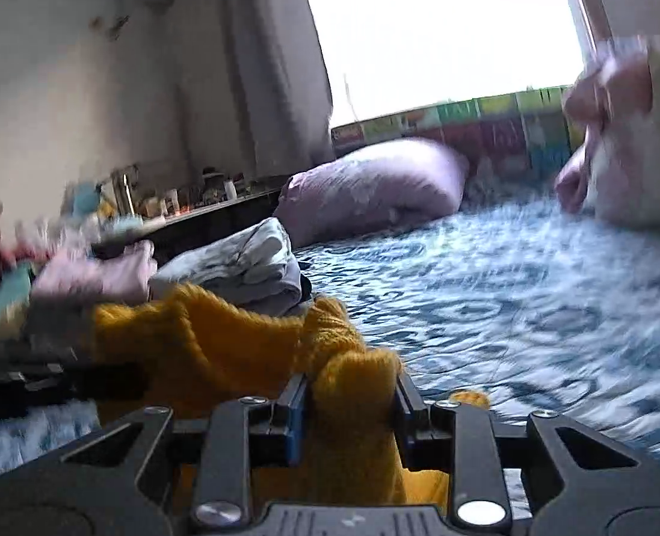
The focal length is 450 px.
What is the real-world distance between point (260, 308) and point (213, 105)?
6.418 feet

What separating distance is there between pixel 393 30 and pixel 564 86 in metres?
0.784

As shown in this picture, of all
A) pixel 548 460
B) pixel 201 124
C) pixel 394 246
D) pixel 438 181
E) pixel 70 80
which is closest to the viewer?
pixel 548 460

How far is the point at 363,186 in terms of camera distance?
1398 mm

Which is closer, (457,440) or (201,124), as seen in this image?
(457,440)

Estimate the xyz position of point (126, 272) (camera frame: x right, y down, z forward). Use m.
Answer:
(-0.325, 0.006, 0.664)

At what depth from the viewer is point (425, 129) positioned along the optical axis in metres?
1.789

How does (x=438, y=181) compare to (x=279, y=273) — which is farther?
(x=438, y=181)

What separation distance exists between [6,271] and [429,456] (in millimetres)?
1456

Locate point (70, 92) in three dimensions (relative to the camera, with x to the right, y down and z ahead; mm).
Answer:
(-1305, -880, 1843)

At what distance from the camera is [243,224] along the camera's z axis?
2.015 m

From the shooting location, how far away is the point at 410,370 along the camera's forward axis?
18.36 inches

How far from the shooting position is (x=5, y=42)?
4.919 feet

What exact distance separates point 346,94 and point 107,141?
1230 millimetres

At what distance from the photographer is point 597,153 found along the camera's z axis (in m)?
0.861

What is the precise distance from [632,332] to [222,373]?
0.423 m

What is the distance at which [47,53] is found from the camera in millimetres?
1711

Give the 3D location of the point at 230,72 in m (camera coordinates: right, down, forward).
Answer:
(-0.510, -0.985, 2.069)

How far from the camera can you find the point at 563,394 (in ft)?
1.116

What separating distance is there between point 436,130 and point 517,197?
462 millimetres

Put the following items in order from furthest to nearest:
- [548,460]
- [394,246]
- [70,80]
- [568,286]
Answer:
1. [70,80]
2. [394,246]
3. [568,286]
4. [548,460]

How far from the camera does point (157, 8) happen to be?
2.275m

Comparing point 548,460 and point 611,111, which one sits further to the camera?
point 611,111
